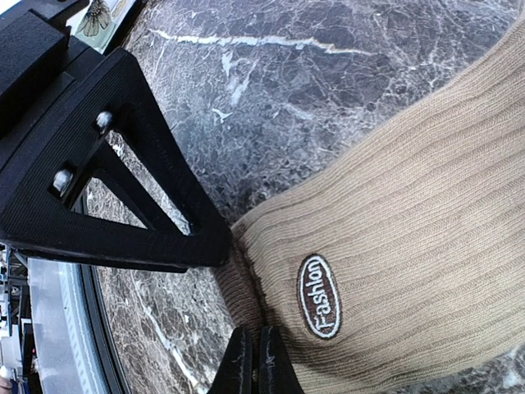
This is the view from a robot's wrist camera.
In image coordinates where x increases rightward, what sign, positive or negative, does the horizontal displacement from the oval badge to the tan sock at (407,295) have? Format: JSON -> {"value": "positive"}
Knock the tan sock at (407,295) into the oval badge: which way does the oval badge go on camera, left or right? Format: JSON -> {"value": "left"}
